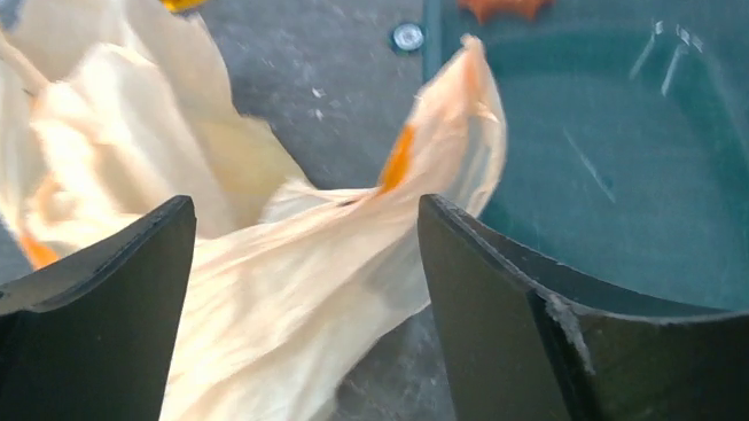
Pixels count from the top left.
teal tub visible = yes
